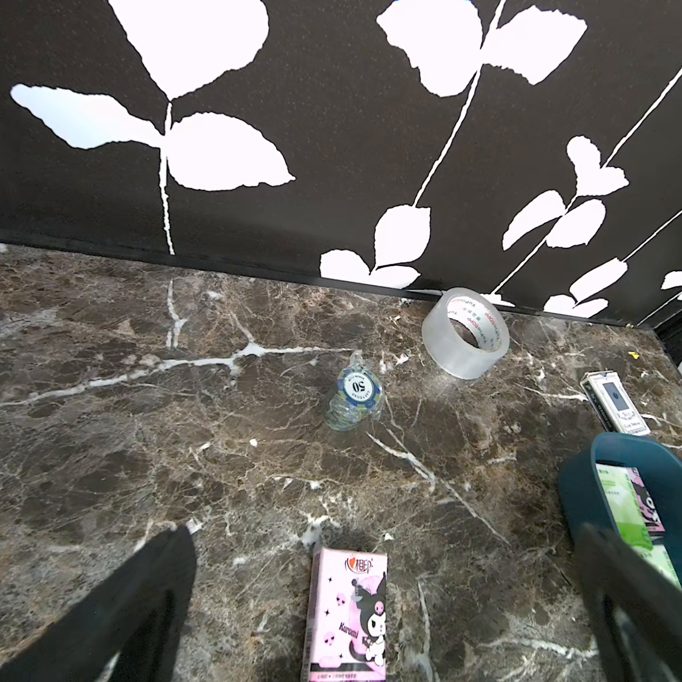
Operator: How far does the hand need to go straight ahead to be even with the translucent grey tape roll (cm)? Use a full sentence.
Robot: The translucent grey tape roll lies ahead of the gripper tips, along the gripper axis, by 31.8 cm.
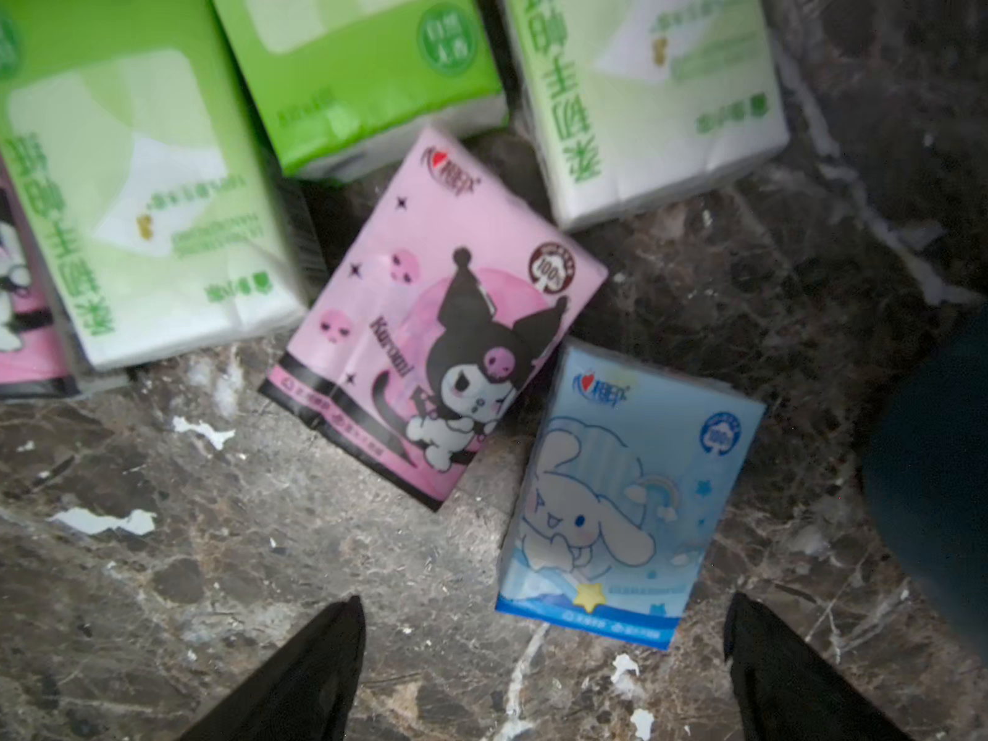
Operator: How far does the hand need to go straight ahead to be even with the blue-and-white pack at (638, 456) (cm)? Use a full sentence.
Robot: The blue-and-white pack at (638, 456) lies ahead of the gripper tips, along the gripper axis, by 1.8 cm.
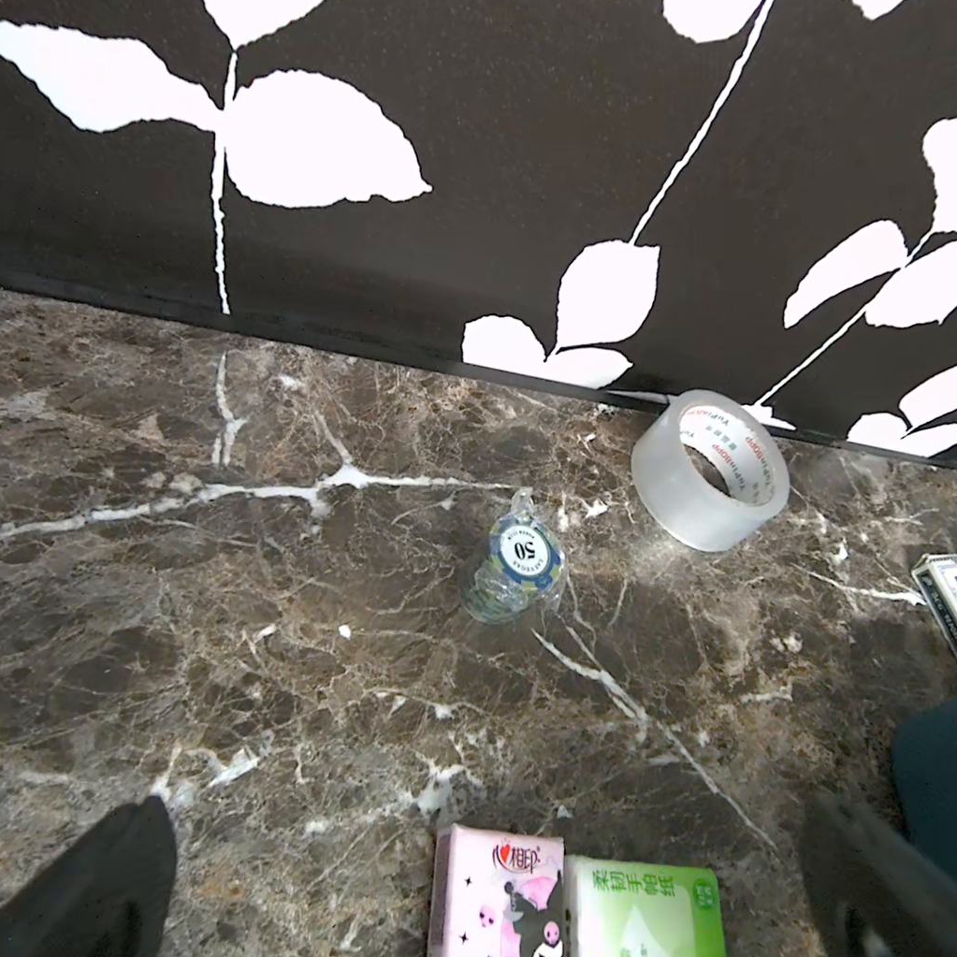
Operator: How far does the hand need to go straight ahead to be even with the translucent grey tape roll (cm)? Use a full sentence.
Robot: The translucent grey tape roll lies ahead of the gripper tips, along the gripper axis, by 29.4 cm.
